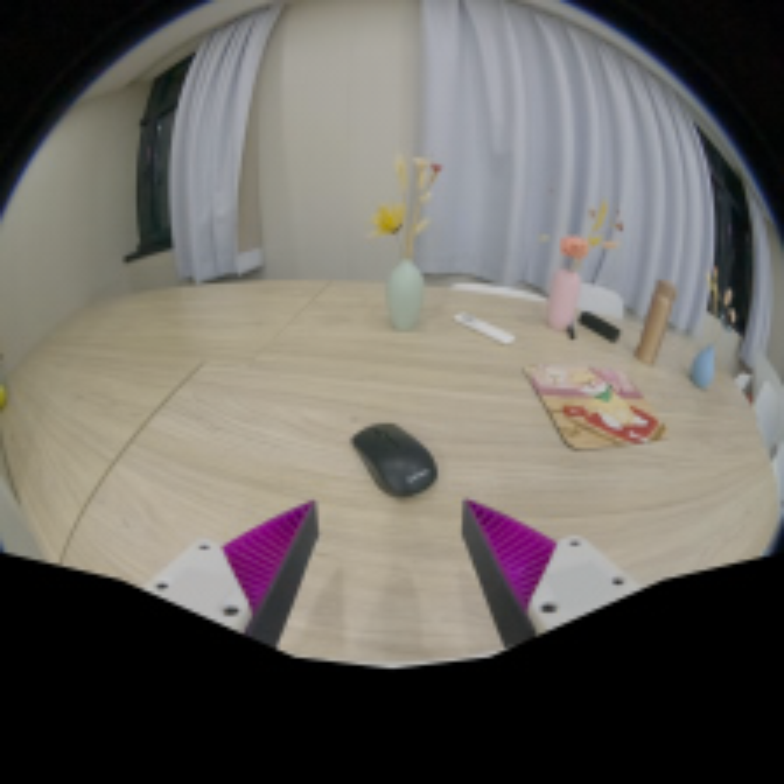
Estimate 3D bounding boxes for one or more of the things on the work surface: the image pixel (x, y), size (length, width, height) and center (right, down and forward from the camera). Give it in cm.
1. black computer mouse: [397, 460], [9.1, 5.2, 3.2], [0.1, 7.1, 31.0] cm

